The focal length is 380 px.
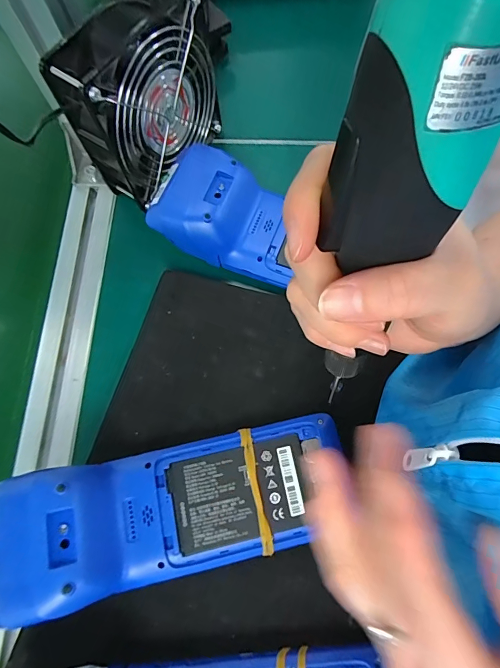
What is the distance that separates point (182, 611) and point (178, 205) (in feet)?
0.941

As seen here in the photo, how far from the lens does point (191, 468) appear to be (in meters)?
0.257

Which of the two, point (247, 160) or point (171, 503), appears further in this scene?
point (247, 160)

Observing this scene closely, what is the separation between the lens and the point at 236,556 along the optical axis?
23.8cm

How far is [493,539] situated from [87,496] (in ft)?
0.713

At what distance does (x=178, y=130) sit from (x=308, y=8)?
258 millimetres

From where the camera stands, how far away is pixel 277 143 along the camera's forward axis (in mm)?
386

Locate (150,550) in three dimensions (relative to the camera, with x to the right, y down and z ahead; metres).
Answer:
(-0.063, 0.137, 0.238)

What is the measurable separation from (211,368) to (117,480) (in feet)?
0.334

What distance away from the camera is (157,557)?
23.7 centimetres

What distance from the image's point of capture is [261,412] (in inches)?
11.15

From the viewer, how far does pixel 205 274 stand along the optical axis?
0.340 metres

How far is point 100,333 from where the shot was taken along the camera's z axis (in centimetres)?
33.4

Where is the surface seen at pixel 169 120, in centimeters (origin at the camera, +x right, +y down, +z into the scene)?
(-6.2, -16.8, 32.6)

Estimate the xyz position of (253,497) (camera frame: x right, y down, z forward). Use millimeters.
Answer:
(3, 110, 247)

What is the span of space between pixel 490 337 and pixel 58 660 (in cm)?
32.1

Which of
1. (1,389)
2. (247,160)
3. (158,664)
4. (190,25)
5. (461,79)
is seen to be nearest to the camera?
(461,79)

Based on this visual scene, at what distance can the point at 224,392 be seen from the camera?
29.3 centimetres

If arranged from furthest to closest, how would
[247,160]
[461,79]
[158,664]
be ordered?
[247,160] → [158,664] → [461,79]

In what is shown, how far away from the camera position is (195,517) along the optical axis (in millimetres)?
245

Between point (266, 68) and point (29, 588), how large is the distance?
511 mm

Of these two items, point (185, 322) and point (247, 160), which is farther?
point (247, 160)
